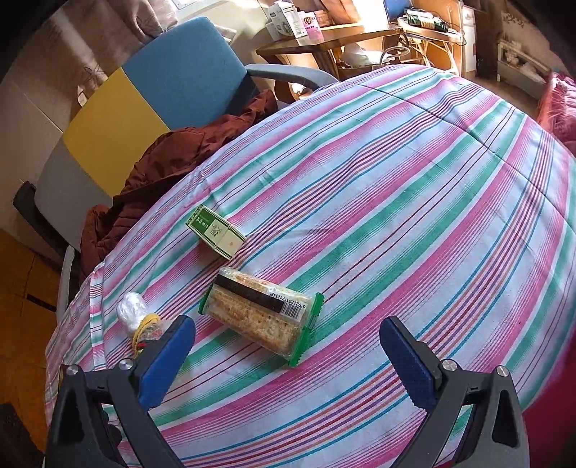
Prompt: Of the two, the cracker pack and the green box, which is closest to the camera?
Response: The cracker pack

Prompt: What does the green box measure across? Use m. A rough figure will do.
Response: 0.03 m

